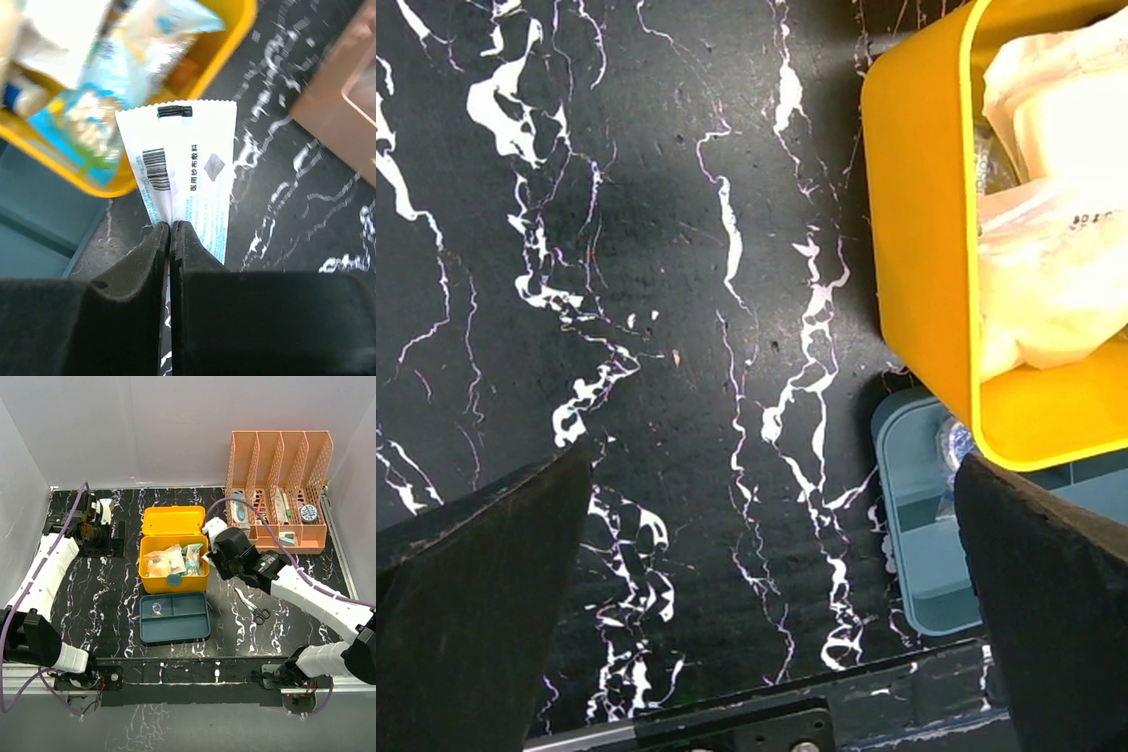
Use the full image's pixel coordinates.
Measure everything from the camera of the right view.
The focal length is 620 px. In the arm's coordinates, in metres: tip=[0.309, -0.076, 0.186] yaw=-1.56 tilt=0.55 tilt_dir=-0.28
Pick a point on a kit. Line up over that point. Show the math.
Kit: at (946, 312)
Spot straight below the gripper: (715, 304)
Gap right in the picture ≈ 0.074 m
Gap up in the picture ≈ 0.017 m
Picture right, in the arm's axes = (cos(yaw), sin(yaw)) = (cos(-1.56), sin(-1.56)) = (0.011, -1.000)
Picture up, in the arm's axes = (-sin(yaw), cos(yaw)) = (1.000, 0.011)
Move = gap right × picture right + gap up × picture up = 0.074 × (0.011, -1.000) + 0.017 × (1.000, 0.011) = (0.018, -0.074) m
Target = tip + move = (0.309, -0.076) + (0.018, -0.074) = (0.327, -0.150) m
Length of the move = √(0.018² + (-0.074)²) = 0.076 m
Lined up before the move (within 0.02 m)? 0.076 ≥ 0.02, so no
